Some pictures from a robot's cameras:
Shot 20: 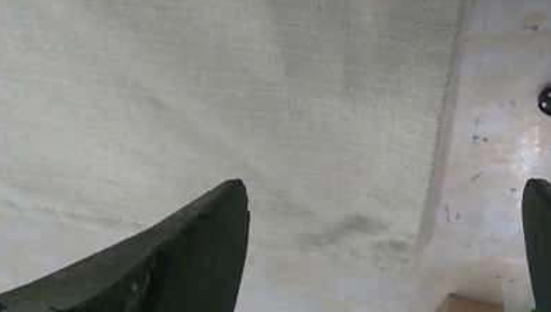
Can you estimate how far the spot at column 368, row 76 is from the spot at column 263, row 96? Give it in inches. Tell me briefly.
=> Straight line: 1.3 inches.
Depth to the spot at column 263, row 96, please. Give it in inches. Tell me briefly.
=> About 7.2 inches from the camera.
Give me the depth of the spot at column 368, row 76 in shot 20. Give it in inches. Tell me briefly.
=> 6.5 inches.
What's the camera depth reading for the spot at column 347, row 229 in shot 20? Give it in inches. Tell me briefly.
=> I'd say 9.0 inches.
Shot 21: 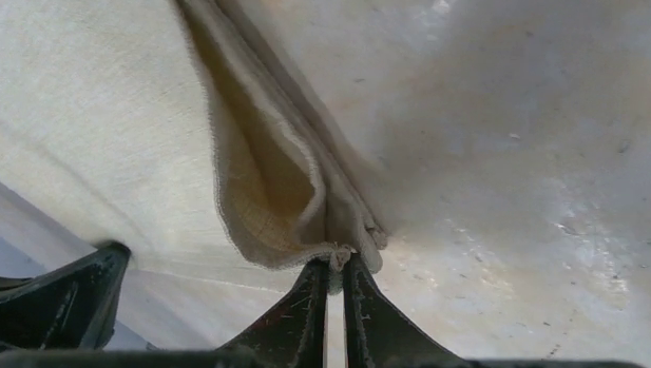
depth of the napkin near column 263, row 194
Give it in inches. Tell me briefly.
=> It's about 5.9 inches away.
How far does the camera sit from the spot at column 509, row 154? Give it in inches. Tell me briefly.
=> 4.0 inches from the camera.
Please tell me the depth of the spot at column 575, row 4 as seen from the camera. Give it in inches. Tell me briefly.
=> It's about 2.8 inches away.
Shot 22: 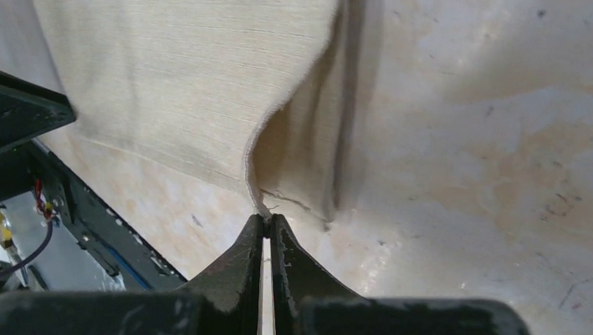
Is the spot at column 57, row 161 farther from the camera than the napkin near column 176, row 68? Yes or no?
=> Yes
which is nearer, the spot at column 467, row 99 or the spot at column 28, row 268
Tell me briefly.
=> I'd say the spot at column 467, row 99.
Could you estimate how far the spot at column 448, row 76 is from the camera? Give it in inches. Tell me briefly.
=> Depth: 4.7 inches.
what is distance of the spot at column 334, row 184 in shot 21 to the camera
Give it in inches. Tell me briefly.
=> Close to 5.3 inches.
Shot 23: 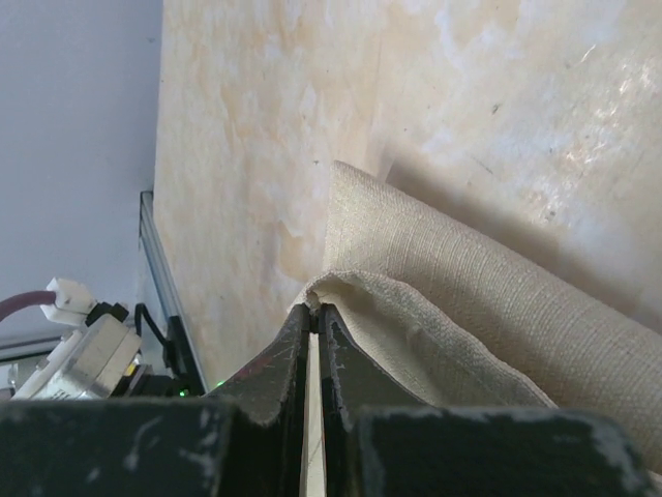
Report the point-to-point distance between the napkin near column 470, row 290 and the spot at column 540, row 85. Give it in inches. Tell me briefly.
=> Somewhere around 2.2 inches.
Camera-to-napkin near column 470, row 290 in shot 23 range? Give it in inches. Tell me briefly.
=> Close to 4.9 inches.
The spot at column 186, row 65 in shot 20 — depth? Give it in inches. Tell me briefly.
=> 7.1 inches, roughly.
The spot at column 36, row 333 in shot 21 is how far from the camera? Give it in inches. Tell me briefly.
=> That's 11.9 inches.
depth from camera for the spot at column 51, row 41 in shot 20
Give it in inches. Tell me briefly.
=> It's roughly 7.3 inches from the lens.
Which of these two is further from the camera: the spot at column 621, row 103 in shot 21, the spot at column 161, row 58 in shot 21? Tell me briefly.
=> The spot at column 161, row 58 in shot 21 is further.
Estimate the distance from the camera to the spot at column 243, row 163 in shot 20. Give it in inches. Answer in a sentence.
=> The spot at column 243, row 163 in shot 20 sits about 8.3 inches away.
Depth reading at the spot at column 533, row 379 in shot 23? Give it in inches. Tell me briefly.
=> Around 4.4 inches.
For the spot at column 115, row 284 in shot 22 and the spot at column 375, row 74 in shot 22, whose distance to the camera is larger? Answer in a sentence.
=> The spot at column 115, row 284 in shot 22 lies farther out.
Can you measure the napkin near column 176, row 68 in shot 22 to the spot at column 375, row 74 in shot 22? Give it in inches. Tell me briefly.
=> My estimate is 4.7 inches.
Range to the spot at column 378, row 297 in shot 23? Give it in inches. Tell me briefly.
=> Roughly 5.6 inches.
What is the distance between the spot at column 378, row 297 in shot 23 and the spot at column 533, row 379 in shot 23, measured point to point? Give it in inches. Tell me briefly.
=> Roughly 2.0 inches in a straight line.
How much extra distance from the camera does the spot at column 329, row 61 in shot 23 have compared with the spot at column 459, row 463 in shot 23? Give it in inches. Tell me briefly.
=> It's 6.3 inches farther away.
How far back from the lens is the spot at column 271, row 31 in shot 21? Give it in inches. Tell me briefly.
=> Close to 4.3 inches.
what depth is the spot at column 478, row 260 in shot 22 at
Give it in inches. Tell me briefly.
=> That's 5.4 inches.
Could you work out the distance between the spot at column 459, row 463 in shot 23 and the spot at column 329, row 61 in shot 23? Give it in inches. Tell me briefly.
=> 7.4 inches or so.
